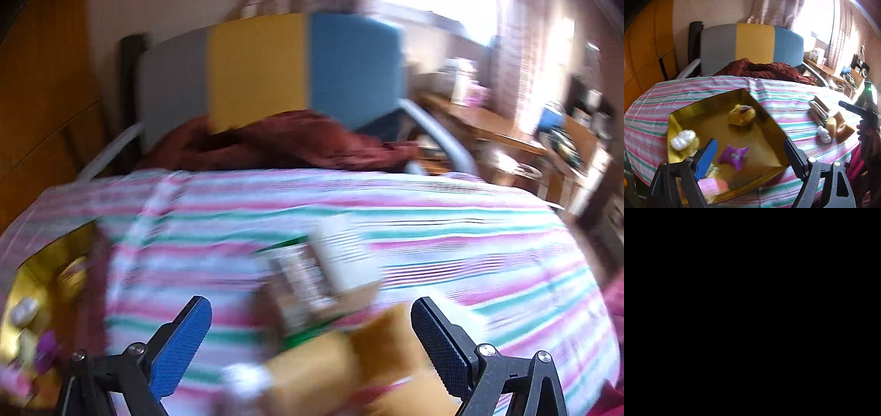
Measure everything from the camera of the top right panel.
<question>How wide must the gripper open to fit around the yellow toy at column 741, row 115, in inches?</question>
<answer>About 2.8 in.</answer>
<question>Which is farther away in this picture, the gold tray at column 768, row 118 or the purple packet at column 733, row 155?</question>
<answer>The gold tray.</answer>
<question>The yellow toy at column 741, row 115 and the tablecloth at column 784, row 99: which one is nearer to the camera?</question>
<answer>The yellow toy.</answer>
